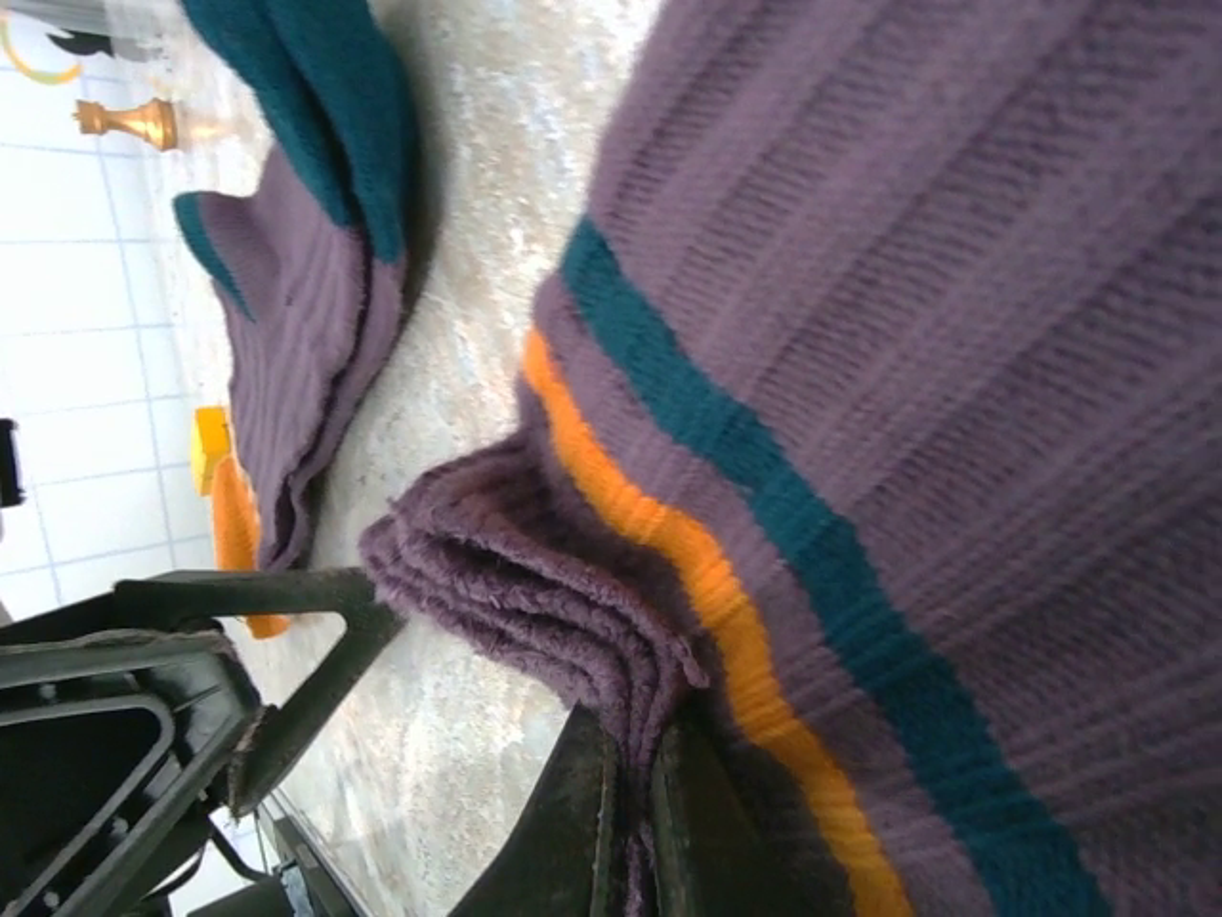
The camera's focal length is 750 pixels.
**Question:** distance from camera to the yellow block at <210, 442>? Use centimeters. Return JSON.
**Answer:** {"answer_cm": 44.8}

